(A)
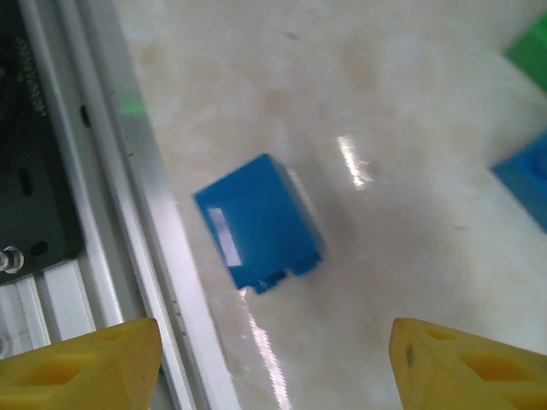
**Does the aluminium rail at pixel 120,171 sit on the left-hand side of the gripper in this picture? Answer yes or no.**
Yes.

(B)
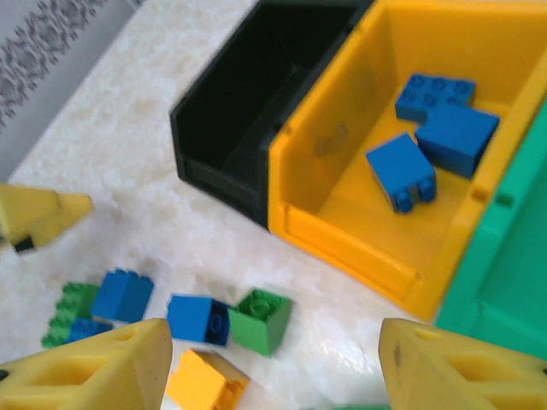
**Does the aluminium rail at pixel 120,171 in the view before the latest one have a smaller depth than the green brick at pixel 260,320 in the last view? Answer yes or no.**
Yes.

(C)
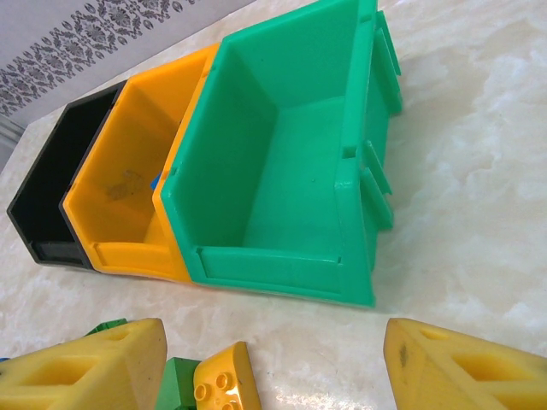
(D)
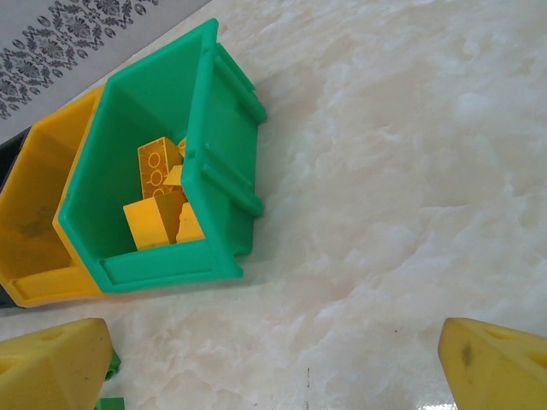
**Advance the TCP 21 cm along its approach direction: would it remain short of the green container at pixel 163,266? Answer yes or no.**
No.

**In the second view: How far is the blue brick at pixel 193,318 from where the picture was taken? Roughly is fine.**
Around 24 cm.

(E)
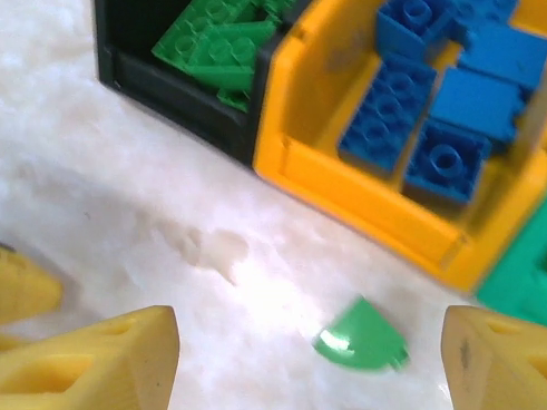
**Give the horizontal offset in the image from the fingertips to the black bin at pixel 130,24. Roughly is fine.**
Left: 11 cm.

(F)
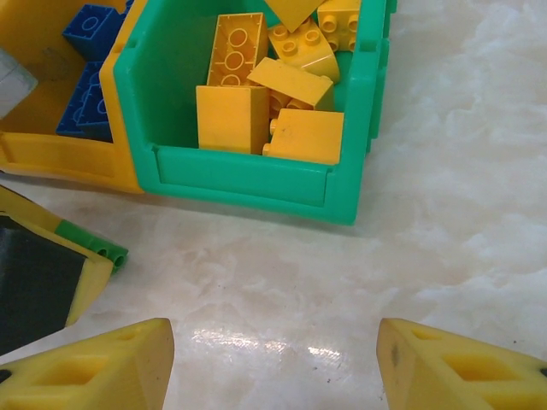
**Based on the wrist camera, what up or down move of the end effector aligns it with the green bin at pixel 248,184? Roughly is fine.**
Up: 1 cm.

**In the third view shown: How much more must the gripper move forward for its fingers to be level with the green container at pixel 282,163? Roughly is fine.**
Around 19 cm.

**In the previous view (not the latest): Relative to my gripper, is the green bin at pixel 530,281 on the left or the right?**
Right.

